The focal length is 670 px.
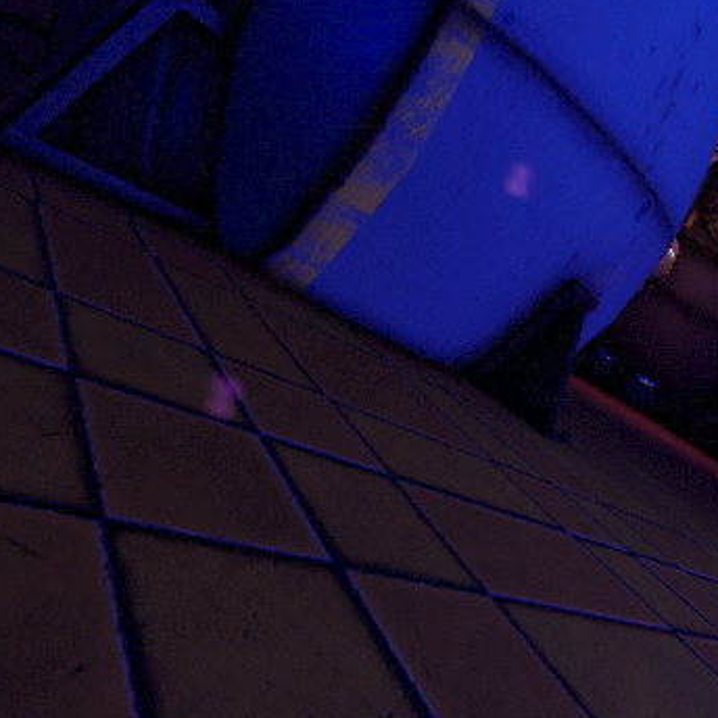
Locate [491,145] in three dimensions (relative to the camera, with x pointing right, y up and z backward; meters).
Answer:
(0.72, 1.16, -3.45)

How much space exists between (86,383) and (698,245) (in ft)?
81.4

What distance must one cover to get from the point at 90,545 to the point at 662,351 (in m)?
25.4

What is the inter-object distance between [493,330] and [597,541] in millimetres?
2059

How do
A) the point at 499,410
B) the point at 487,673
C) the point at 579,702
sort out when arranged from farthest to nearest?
the point at 499,410
the point at 579,702
the point at 487,673

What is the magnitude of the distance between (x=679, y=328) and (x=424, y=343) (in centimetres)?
2224

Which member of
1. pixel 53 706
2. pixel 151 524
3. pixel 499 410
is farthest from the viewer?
pixel 499 410

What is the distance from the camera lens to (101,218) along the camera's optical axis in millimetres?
2715

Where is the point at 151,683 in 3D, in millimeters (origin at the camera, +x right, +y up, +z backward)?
(-223, -345, -792)

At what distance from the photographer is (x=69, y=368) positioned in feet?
4.45

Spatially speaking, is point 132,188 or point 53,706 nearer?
point 53,706

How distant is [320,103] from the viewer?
3234 mm

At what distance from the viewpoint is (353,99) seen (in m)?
3.25

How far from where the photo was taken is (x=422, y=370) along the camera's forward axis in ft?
12.7

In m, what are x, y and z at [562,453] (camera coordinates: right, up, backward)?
(1.21, -0.54, -4.00)

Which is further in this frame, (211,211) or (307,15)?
(211,211)

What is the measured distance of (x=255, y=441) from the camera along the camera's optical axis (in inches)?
61.2

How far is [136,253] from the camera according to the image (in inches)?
99.0

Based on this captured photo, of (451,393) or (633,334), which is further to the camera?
(633,334)

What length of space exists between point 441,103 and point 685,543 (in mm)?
2638

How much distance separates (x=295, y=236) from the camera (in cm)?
359

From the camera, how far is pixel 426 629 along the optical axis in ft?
4.06

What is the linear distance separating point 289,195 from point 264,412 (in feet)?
6.66
